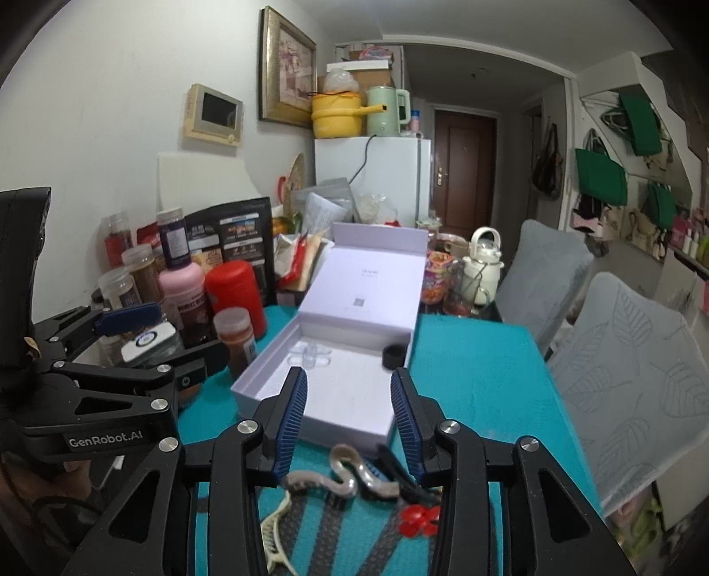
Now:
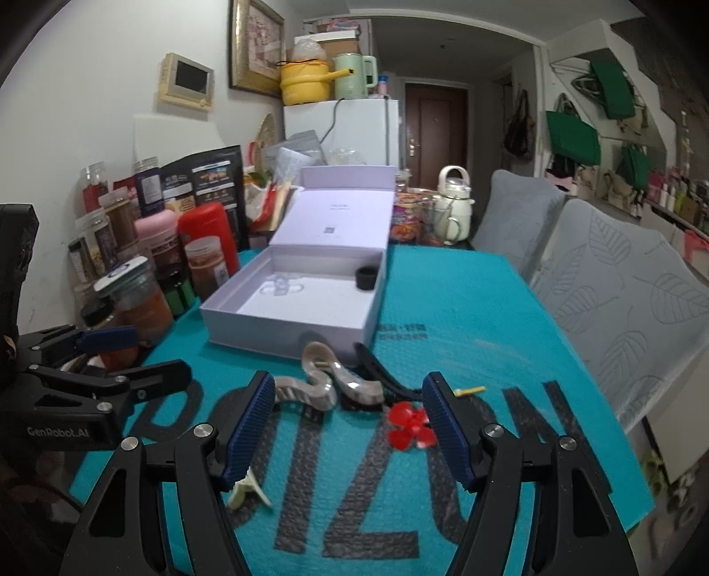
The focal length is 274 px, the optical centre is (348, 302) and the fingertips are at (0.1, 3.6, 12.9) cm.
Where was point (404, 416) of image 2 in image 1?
[415, 517]
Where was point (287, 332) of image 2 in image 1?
[316, 426]
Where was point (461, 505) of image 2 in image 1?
out of view
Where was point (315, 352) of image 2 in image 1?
[342, 453]
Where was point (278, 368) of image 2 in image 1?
[307, 455]
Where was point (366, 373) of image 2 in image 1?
[386, 470]
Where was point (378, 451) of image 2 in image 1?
[389, 536]
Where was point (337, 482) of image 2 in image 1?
[353, 560]
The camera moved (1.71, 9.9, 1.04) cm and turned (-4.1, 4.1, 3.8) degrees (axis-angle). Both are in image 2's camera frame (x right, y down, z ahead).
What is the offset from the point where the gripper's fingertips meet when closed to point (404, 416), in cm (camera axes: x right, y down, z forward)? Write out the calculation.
Same point in image 1: (415, 517)
Lens distortion: too large to triangulate
Depth by eye ≈ 22.1 cm
Right of the camera ≈ 4.9 cm
Down from the camera ≈ 10.0 cm
From the fingertips = (right, down, depth) − fingertips = (4.9, 10.0, 22.1) − (0.1, 3.6, 12.9) = (4.8, 6.4, 9.2) cm
Between the fingers? no
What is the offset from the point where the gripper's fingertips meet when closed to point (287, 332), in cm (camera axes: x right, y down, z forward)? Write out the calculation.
Same point in image 1: (316, 426)
Lens distortion: too large to triangulate
Depth by eye ≈ 30.8 cm
Right of the camera ≈ -7.0 cm
Down from the camera ≈ 3.5 cm
From the fingertips = (right, down, depth) − fingertips = (-7.0, 3.5, 30.8) − (0.1, 3.6, 12.9) = (-7.1, -0.1, 17.9) cm
Between the fingers? no
